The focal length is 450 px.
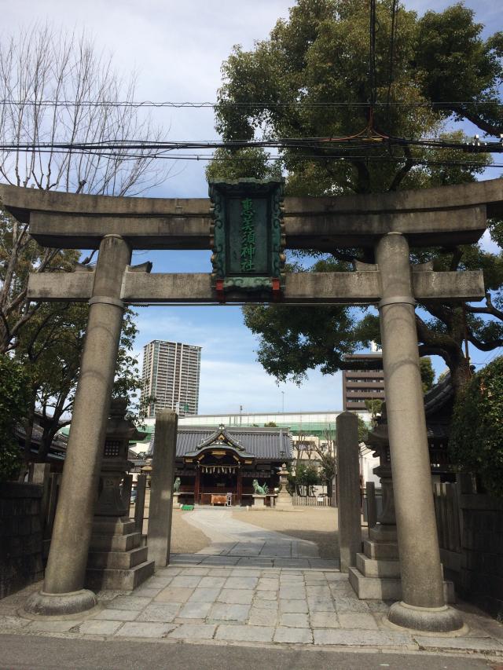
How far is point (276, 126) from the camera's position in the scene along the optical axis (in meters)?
11.5

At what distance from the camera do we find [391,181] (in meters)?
11.0

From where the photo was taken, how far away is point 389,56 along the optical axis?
9.49 metres

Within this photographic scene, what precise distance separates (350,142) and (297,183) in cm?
174

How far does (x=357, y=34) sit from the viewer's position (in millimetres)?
9070

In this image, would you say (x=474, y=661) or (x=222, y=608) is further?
(x=222, y=608)

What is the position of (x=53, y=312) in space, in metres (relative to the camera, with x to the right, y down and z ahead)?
(-6.64, -0.76, 15.12)

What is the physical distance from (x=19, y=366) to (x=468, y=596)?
7737 millimetres

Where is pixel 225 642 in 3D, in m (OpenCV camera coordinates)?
(-0.30, 3.56, 5.23)

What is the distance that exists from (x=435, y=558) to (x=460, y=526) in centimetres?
160

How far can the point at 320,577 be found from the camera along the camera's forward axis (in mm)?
8312

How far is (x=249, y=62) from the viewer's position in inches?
426

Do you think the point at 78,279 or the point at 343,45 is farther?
the point at 343,45

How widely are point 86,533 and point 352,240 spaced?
6.34m

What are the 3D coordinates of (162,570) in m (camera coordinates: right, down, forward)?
(-1.72, 4.54, 8.71)

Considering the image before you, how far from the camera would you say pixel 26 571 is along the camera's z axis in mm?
7215

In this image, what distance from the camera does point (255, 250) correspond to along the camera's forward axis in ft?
25.4

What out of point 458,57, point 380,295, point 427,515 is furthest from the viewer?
point 458,57

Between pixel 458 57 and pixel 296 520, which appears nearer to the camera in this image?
pixel 458 57

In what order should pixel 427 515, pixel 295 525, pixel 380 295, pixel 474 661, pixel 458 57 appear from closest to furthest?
pixel 474 661, pixel 427 515, pixel 380 295, pixel 458 57, pixel 295 525

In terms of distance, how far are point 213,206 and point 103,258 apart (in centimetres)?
209

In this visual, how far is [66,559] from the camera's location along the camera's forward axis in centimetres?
631

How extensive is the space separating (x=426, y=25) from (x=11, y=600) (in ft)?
48.7
